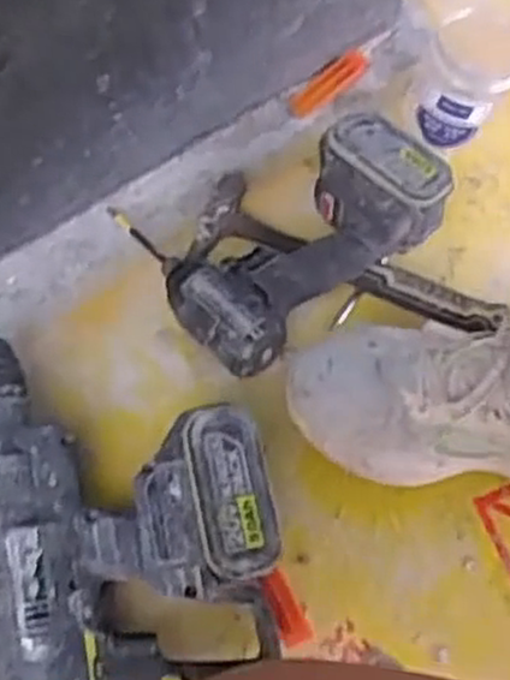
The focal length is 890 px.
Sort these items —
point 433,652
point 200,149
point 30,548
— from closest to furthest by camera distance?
point 30,548, point 433,652, point 200,149

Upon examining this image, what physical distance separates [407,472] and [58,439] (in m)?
0.255

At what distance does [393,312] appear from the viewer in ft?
2.396

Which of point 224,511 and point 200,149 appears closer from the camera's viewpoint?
point 224,511

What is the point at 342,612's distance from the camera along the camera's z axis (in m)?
0.660

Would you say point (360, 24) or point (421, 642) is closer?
point (421, 642)

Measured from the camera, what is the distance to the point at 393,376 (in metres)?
0.660

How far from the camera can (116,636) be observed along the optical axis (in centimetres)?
59.3

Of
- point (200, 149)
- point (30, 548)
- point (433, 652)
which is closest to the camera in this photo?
point (30, 548)

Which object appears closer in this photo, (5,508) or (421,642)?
(5,508)

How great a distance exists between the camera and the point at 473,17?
2.479 feet

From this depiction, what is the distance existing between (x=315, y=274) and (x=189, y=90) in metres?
0.183

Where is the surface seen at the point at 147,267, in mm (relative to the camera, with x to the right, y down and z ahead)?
(-89, -60, 727)

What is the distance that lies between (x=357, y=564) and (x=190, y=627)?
0.129 metres

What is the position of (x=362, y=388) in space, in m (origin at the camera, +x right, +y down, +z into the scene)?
(0.076, 0.034, 0.654)

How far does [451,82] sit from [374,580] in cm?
40.6

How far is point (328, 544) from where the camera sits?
67.6cm

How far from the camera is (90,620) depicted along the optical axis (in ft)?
1.920

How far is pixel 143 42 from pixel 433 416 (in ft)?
1.096

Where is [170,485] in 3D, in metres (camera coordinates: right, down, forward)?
(-0.057, 0.096, 0.603)

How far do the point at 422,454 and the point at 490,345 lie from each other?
102 millimetres

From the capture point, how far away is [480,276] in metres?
0.774

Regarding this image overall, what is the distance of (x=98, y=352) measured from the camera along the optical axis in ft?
2.304
